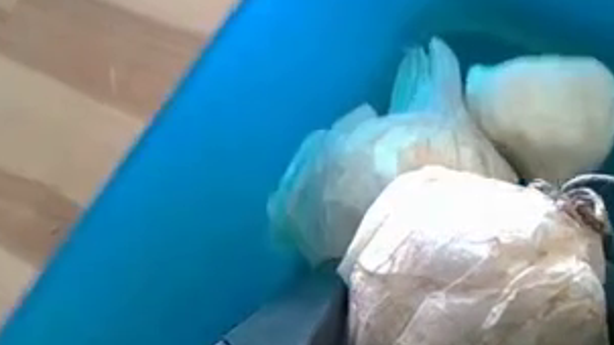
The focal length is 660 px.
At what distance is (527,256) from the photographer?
0.09 meters

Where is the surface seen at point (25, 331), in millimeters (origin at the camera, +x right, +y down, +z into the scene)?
(-37, 21, 94)

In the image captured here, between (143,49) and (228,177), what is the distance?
8.7cm

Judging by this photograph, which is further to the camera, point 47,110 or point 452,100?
point 47,110

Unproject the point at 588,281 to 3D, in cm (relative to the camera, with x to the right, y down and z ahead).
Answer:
(3.7, 1.4, 8.2)

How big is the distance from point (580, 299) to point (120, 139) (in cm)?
13.1

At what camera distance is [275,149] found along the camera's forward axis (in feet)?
0.41

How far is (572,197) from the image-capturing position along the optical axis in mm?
95

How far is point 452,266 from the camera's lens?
0.09m

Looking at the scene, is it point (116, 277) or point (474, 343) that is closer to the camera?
point (474, 343)

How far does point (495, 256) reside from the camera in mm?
85

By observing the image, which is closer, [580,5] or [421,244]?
[421,244]

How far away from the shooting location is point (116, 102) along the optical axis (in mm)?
185

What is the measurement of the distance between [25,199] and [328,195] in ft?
0.30

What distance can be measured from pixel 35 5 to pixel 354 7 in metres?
0.11

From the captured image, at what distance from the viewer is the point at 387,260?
0.09 m

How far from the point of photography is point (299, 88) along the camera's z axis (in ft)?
0.41

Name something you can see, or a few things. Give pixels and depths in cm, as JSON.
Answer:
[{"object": "off-white garlic bulb", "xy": [462, 311], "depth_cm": 8.4}]
